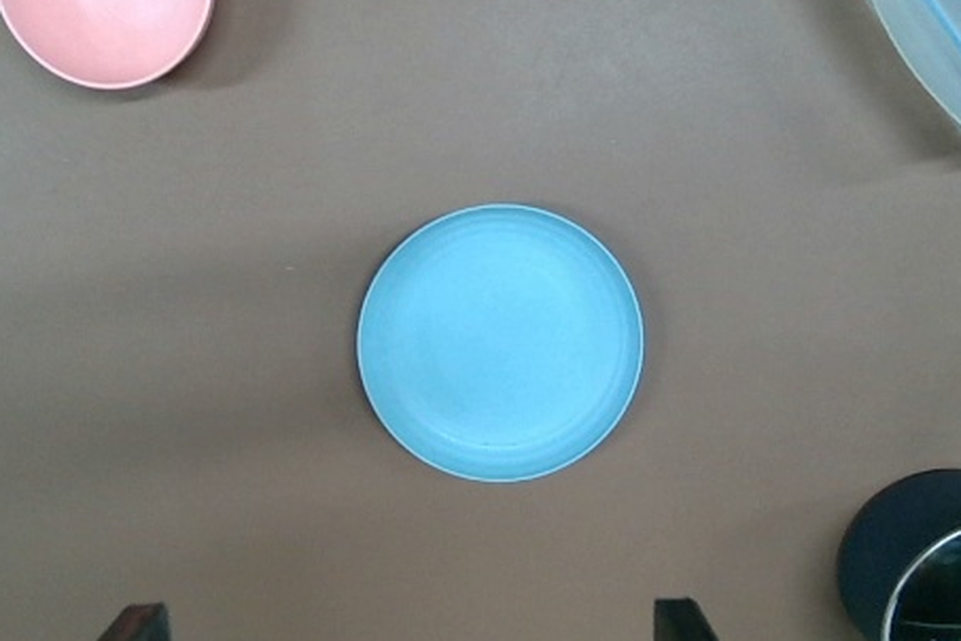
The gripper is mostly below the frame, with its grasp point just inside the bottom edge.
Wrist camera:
Input: Say how far the tool tip is from the blue plate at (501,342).
Output: 432 mm
